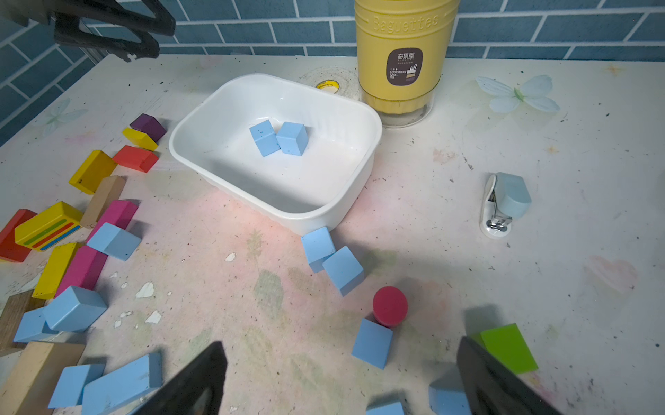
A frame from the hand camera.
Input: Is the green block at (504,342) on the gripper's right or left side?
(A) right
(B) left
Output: A
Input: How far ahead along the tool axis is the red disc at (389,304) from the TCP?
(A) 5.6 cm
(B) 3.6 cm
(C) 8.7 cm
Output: C
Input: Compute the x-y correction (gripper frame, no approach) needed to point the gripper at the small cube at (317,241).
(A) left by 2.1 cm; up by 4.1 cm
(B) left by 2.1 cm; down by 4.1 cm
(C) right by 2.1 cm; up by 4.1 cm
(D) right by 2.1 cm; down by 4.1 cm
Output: B
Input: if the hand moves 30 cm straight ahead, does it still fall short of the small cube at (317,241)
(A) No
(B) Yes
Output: A
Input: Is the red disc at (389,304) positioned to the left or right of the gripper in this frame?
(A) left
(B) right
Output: B
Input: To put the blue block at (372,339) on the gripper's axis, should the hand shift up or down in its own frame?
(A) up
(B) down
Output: B
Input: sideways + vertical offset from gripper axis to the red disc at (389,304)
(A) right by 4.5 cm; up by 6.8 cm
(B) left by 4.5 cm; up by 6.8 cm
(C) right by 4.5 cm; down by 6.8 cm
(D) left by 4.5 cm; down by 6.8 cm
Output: C
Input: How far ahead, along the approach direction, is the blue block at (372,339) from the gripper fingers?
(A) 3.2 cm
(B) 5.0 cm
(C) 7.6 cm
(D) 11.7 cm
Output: C
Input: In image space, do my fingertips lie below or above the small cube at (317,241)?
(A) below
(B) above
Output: A
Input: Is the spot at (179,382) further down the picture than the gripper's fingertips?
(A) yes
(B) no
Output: A
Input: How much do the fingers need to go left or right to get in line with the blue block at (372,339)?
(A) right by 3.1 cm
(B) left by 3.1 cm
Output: A
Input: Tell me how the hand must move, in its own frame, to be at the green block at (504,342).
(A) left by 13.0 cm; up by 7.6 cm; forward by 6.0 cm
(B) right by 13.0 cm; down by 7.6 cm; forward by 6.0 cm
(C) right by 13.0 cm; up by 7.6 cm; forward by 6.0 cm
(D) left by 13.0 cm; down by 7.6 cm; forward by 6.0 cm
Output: B
